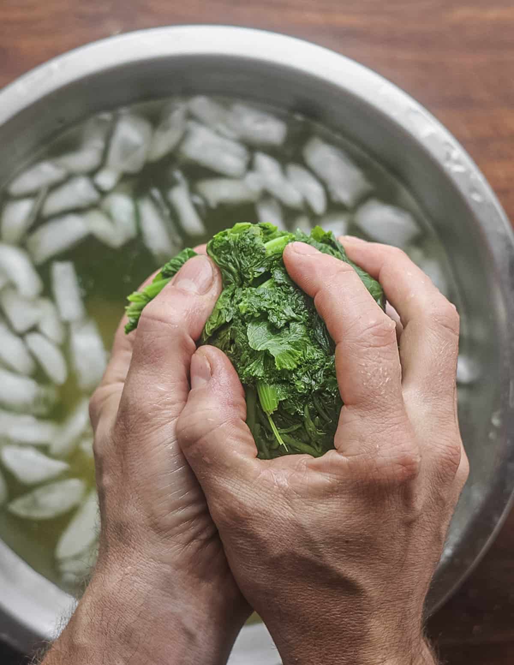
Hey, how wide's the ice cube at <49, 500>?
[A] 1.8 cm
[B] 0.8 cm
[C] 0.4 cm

[A]

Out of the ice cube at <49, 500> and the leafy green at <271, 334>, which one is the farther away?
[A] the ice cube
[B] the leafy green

[A]

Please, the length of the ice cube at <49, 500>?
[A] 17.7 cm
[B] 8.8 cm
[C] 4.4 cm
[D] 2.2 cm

[C]

